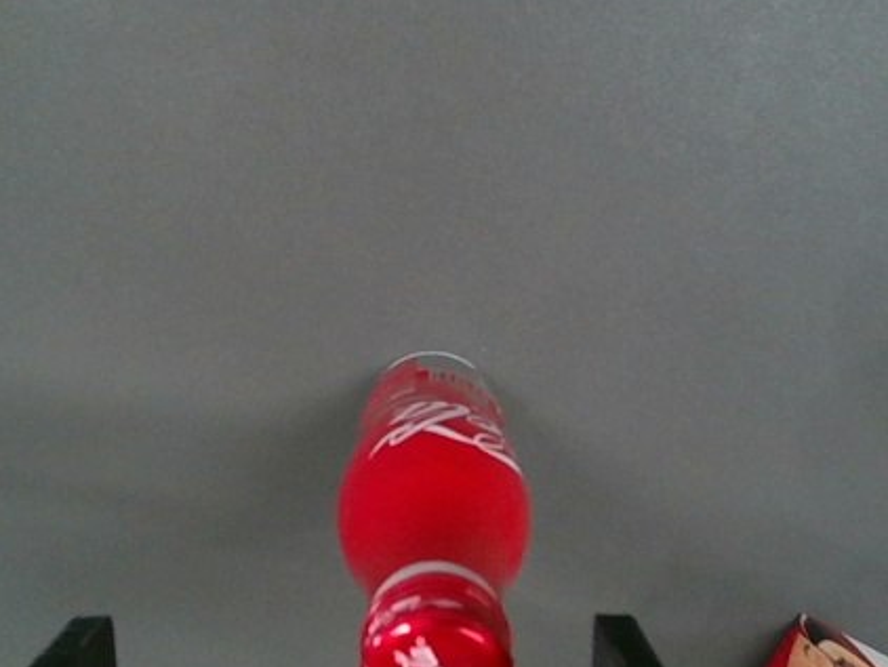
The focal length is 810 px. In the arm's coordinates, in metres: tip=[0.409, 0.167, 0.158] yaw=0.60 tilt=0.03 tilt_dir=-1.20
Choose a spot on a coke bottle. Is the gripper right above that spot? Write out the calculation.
Coke bottle: pixel (436, 520)
Going straight down, the gripper lands at: (357, 557)
Error right in the image ≈ 0.019 m
Error up in the image ≈ 0.009 m
Image right, in the arm's axes = (cos(yaw), sin(yaw)) = (cos(0.60), sin(0.60)) = (0.825, 0.565)
Image up, in the arm's axes = (-sin(yaw), cos(yaw)) = (-0.565, 0.825)
Move = error right × image right + error up × image up = 0.019 × (0.825, 0.565) + 0.009 × (-0.565, 0.825) = (0.011, 0.018) m
Goal = tip + move = (0.409, 0.167) + (0.011, 0.018) = (0.420, 0.185) m
Distance to move = √(0.011² + 0.018²) = 0.021 m
Lined up (within 0.02 m)? 0.021 ≥ 0.02, so no
